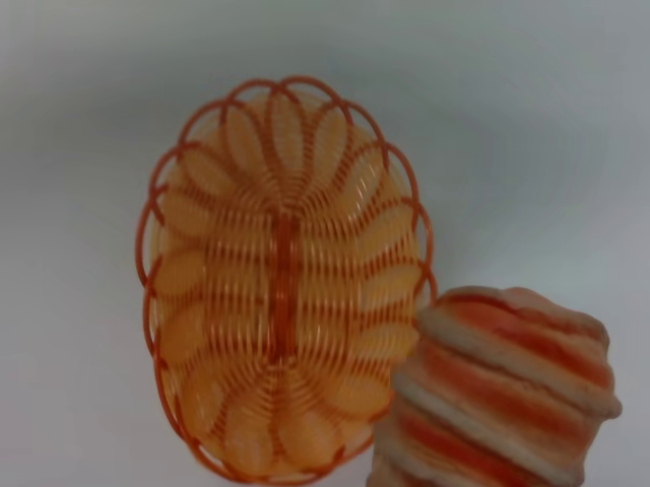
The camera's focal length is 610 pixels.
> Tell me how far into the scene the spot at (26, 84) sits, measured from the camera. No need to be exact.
13 inches.
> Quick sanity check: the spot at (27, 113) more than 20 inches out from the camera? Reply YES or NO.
NO.
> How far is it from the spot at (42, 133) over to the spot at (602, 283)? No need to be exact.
12 inches.
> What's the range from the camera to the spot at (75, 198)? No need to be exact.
12 inches.
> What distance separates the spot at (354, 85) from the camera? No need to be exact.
14 inches.
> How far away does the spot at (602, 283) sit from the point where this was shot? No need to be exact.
14 inches.
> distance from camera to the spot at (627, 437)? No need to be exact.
13 inches.
